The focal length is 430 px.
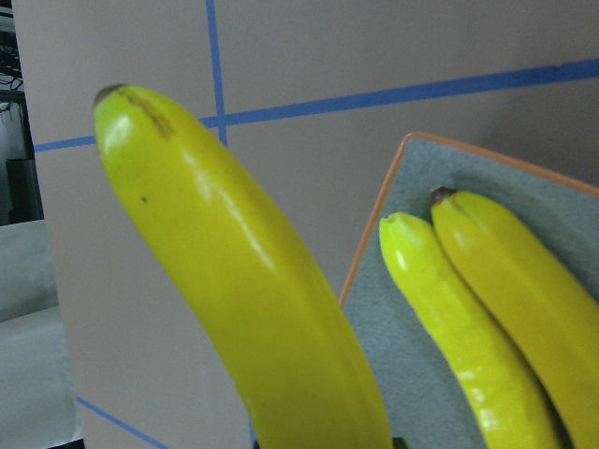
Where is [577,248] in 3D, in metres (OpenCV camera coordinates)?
(0.134, 0.011, 0.210)

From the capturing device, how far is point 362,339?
28.4 cm

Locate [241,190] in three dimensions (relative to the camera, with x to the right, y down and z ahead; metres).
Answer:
(-0.016, -0.010, 0.121)

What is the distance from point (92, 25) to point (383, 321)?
0.467m

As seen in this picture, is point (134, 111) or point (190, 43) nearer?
point (134, 111)

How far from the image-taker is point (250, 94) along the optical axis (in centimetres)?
37.6

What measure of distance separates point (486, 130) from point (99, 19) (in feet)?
1.442

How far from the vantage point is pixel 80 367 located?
669mm

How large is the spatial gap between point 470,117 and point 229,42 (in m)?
0.220

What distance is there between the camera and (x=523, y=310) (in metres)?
0.203

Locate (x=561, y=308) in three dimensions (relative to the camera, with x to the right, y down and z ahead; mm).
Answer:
(121, 38, 200)

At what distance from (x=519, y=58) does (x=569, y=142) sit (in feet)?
0.185

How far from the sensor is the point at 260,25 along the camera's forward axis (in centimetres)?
35.8

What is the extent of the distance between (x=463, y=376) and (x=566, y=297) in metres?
0.068

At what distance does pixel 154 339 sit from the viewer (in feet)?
1.739

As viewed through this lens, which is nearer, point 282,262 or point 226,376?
point 282,262

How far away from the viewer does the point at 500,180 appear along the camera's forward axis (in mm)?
215

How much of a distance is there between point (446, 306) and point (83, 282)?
54.6 centimetres

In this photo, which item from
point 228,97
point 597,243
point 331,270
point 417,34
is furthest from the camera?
point 228,97

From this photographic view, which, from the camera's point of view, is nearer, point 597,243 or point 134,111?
point 134,111

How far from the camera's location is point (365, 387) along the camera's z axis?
115 millimetres

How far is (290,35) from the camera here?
34.2 centimetres

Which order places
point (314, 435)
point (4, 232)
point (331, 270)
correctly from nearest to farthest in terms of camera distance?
1. point (314, 435)
2. point (331, 270)
3. point (4, 232)
